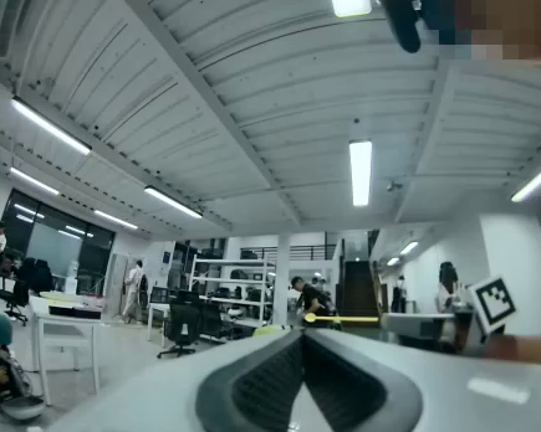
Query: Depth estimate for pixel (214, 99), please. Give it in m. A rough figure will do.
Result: 1.69 m.
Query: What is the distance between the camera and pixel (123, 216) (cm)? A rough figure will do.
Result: 452 cm.
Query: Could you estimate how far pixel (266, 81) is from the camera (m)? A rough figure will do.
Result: 1.57 m.
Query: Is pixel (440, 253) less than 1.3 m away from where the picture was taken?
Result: Nope.
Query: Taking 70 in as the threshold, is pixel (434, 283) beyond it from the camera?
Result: Yep.
